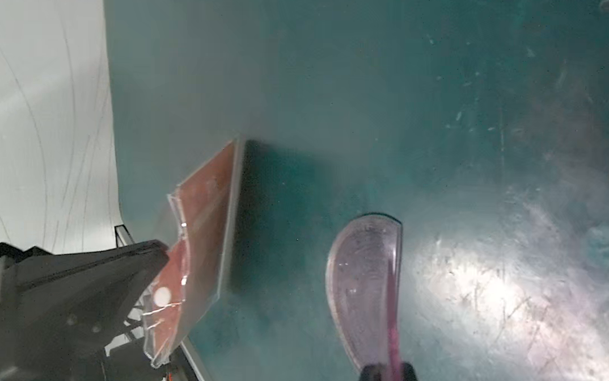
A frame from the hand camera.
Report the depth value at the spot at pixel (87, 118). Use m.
Around 0.758 m.
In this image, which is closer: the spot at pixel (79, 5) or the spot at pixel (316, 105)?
The spot at pixel (316, 105) sits closer.
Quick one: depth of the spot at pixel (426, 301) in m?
0.181 m.
